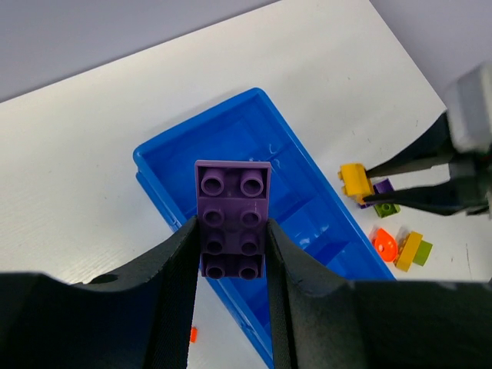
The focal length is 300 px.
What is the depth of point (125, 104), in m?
0.430
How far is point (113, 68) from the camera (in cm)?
43.8
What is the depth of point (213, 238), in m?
0.139
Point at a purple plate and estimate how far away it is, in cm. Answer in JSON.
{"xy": [232, 220], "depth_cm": 13.9}
